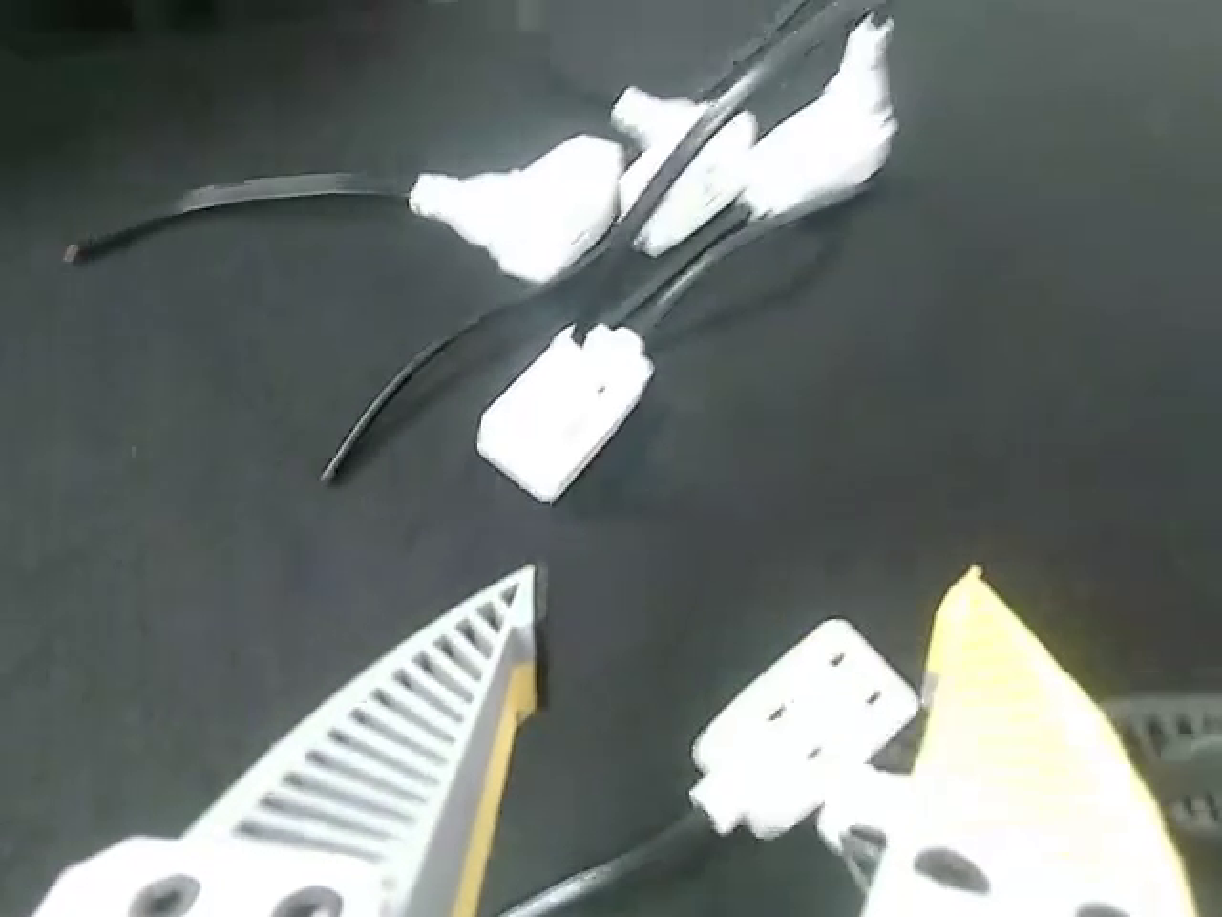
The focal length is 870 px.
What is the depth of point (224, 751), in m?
0.215
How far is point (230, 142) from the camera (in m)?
0.325
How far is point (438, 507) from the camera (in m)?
0.252
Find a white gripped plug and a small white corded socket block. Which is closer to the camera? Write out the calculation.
White gripped plug: pixel (541, 214), depth ≈ 27.7 cm
Small white corded socket block: pixel (566, 405), depth ≈ 25.0 cm
Compare the depths: 25.0 < 27.7
Closer: small white corded socket block
